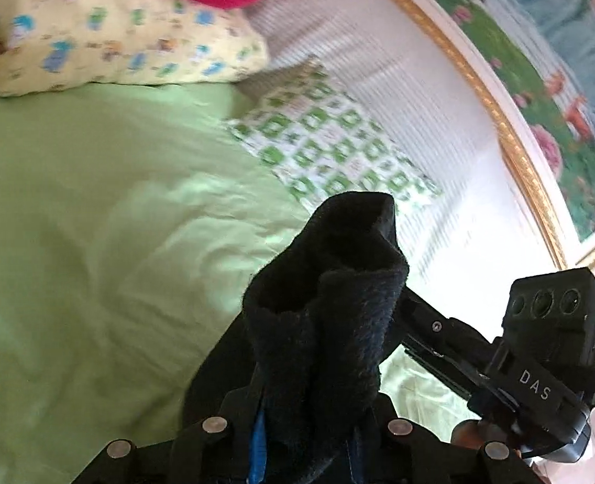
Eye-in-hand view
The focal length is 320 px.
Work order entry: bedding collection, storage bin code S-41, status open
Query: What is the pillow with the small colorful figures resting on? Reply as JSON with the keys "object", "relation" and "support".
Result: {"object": "pillow with small colorful figures", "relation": "on", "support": "light green sheet"}
Query: How far from the camera would you say the point @ <331, 307> is in cm? Roughly is fine.
Result: about 8 cm
Query: what is distance between the spot at <471, 35> and the point @ <331, 307>
[cm] Roughly is fine.
Result: about 90 cm
Query: Going by depth from the camera, is the green-and-white checked pillow @ <331, 143> the nearer one relative to the spot at <471, 35>? Yes or no?
Result: yes
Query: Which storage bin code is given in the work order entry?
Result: The storage bin code is S-41.
Query: distance the point @ <395, 60> and the green-and-white checked pillow @ <331, 143>
[cm] Roughly is fine.
Result: about 22 cm
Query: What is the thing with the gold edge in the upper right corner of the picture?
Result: It is a framed picture showing pink flowers and greenery.
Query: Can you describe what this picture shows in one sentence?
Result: A black gripper holds up a piece of dark fabric over a bed with a light green sheet and patterned pillows, with a gold-framed picture in the upper right.
